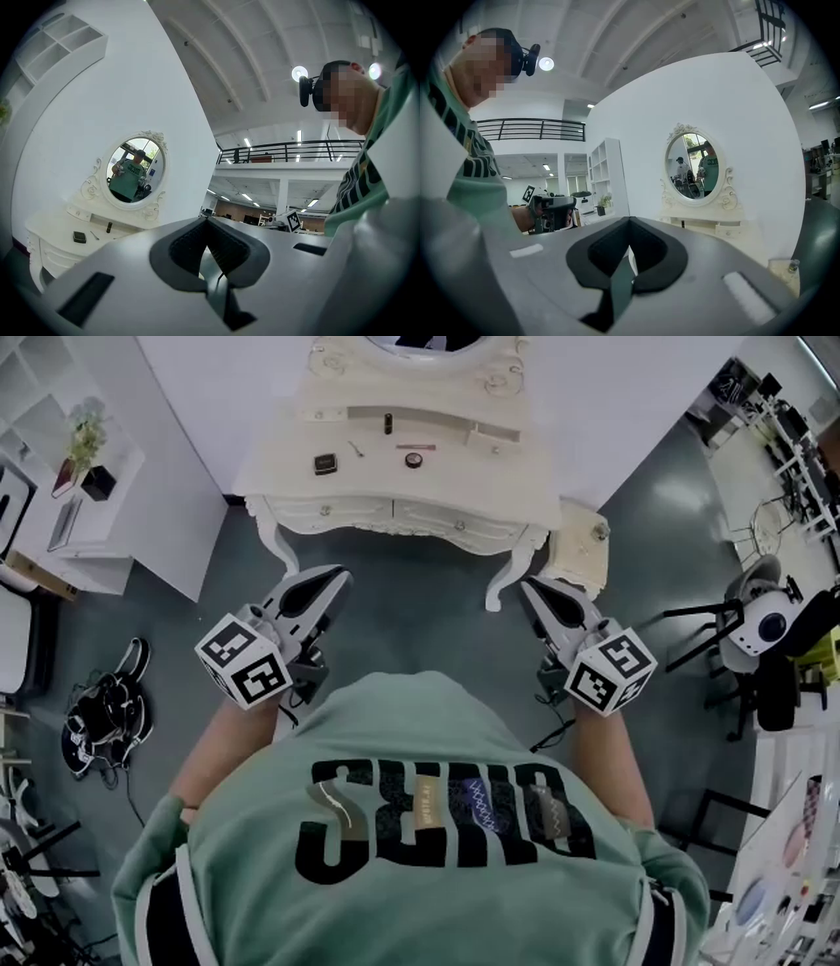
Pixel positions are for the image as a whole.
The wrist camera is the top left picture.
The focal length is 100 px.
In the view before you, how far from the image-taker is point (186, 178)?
1.067m

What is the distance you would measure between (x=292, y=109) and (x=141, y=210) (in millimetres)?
5874

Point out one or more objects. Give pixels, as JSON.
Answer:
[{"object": "compact", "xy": [79, 237]}]

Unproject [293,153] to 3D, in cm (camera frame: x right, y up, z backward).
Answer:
(285.6, 50.9, -275.1)

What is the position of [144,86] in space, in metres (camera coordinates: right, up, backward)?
(-0.596, 0.755, -0.656)

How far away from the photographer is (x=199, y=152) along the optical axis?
122.9 centimetres

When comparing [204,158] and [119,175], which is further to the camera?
[204,158]

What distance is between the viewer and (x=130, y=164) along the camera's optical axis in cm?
67.1

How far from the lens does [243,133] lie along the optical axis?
201.24 inches

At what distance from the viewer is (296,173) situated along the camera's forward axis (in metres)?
2.160

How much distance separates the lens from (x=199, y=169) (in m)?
1.233

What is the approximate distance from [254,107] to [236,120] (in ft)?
3.774

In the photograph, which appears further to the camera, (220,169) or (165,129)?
(220,169)

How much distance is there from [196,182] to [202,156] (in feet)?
1.137

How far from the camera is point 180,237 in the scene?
6.8cm

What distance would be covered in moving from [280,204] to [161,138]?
2732mm

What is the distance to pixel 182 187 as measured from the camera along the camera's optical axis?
101.8cm

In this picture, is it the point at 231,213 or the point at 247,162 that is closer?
the point at 247,162
